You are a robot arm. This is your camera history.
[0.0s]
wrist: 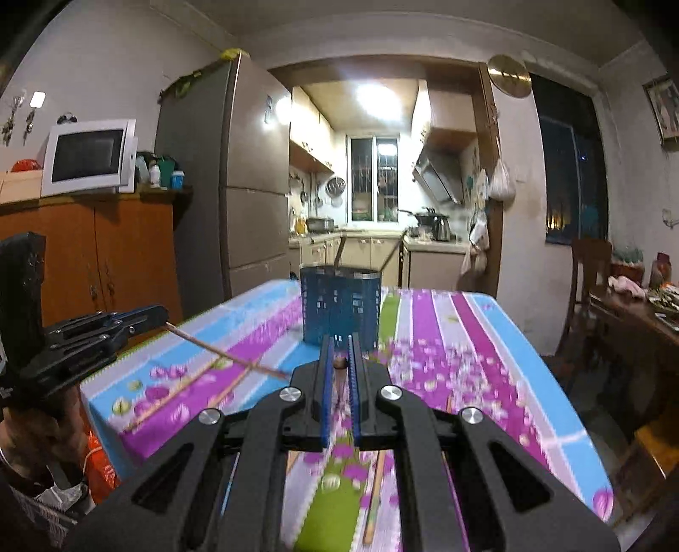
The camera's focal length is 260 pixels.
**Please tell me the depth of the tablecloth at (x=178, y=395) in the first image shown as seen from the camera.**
Roughly 29.9 centimetres from the viewpoint.

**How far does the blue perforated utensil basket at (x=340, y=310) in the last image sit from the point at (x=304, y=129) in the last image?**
Close to 245.7 centimetres.

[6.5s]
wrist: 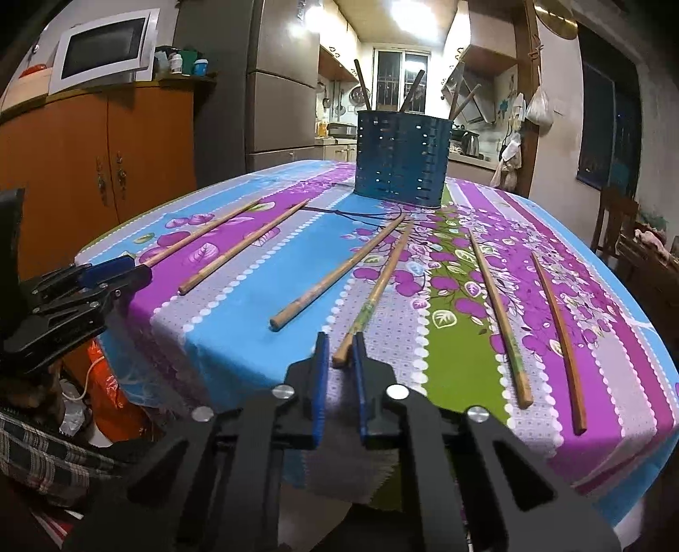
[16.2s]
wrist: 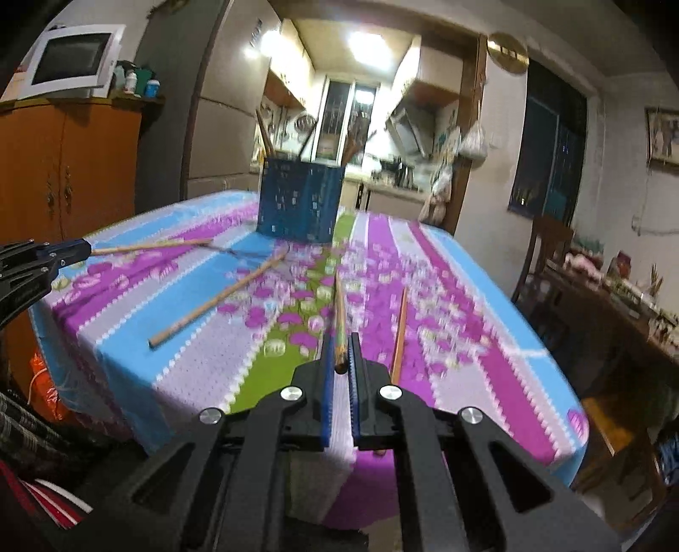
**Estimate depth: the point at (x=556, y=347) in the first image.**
Roughly 144.7 centimetres.

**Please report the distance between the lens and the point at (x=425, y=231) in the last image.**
It's about 75.5 centimetres away.

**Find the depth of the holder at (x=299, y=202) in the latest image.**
It's about 40.8 centimetres away.

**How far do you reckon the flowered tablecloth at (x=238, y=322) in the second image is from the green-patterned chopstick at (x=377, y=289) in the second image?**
About 9.5 centimetres apart.

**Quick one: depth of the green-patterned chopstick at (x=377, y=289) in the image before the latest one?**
Maybe 17.9 centimetres.

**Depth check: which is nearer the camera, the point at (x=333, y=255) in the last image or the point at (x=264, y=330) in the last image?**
The nearer one is the point at (x=264, y=330) in the last image.

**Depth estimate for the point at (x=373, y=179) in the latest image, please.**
Maybe 237.0 centimetres.

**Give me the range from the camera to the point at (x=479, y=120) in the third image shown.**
I'd estimate 124.9 centimetres.

